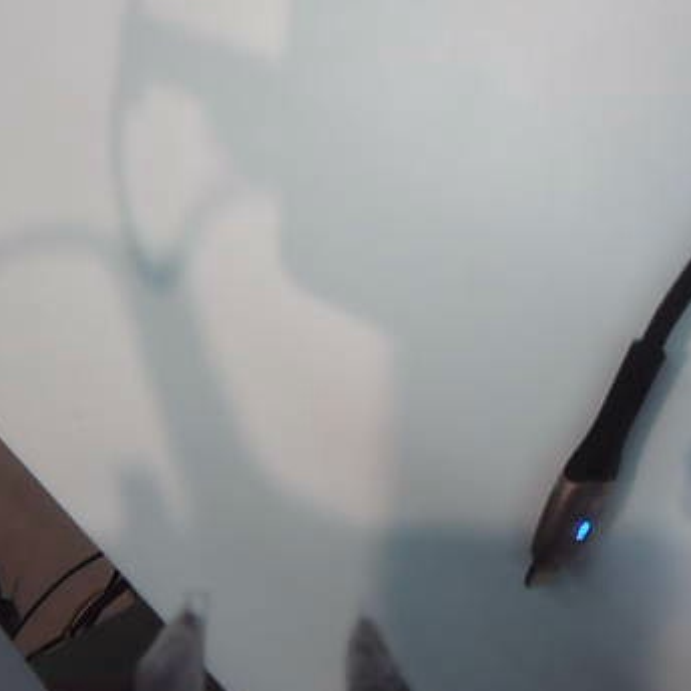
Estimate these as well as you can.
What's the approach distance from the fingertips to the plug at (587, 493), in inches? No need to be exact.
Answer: Around 2 inches to go.
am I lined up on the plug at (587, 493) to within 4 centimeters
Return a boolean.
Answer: False
